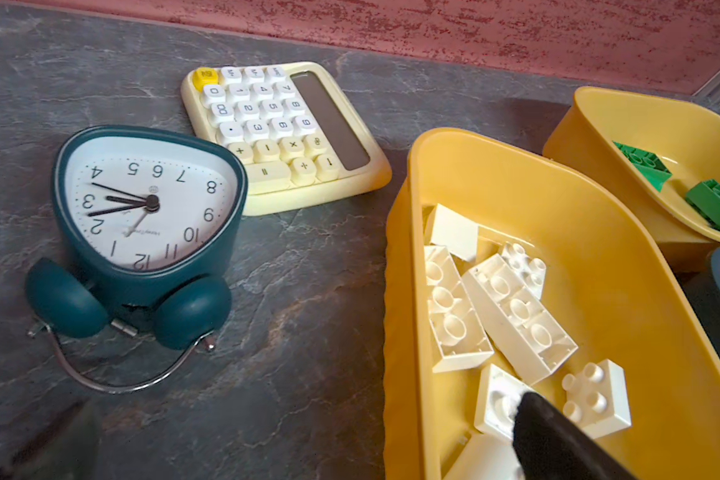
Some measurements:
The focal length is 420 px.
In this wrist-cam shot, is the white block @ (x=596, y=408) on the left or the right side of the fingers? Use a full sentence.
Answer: For alignment with the white block @ (x=596, y=408), the direction of travel is right.
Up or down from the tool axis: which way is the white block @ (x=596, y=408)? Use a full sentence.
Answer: In gripper coordinates, pointing straight at the white block @ (x=596, y=408) requires the gripper to move down.
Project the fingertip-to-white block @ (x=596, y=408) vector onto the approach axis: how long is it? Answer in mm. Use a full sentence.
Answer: For the fingertips to be even with the white block @ (x=596, y=408), the arm must advance 80 millimeters.
